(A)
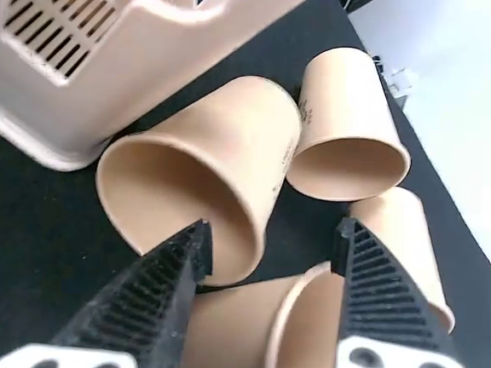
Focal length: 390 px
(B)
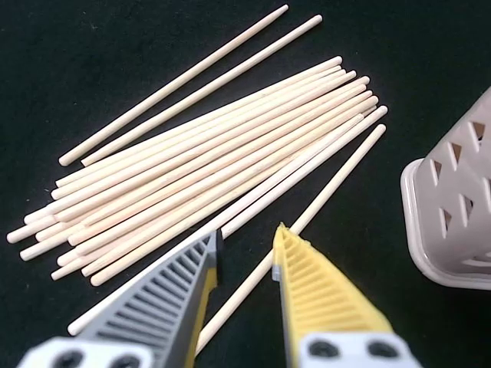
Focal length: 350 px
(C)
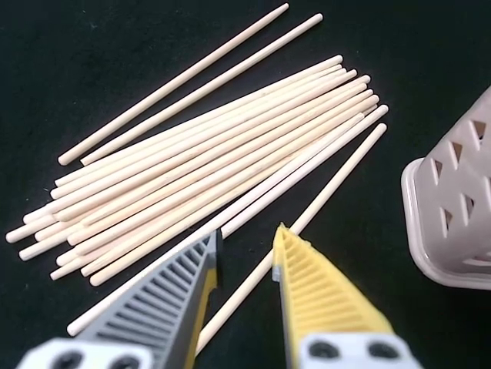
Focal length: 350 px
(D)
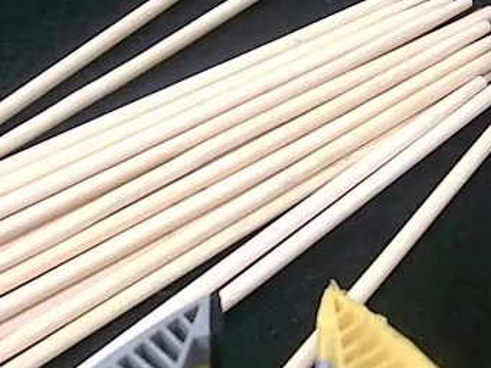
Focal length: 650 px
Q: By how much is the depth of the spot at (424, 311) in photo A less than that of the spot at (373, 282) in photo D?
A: 9.0 cm
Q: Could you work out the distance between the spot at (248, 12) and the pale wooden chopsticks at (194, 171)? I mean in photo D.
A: 6.9 cm
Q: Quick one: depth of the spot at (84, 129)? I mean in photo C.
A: 20.6 cm
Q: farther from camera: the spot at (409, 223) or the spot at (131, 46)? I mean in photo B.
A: the spot at (131, 46)
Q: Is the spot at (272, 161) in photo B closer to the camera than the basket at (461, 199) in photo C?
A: no
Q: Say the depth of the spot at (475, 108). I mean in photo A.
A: 96.0 cm
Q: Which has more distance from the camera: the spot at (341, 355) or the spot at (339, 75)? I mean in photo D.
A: the spot at (339, 75)
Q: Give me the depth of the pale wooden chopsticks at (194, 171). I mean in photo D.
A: 19.5 cm
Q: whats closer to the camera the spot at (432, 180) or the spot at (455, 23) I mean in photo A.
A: the spot at (432, 180)
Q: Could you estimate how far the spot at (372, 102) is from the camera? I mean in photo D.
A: 20.6 cm
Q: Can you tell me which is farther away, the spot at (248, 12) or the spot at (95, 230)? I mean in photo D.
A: the spot at (248, 12)
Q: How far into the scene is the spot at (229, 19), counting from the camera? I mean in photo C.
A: 25.2 cm
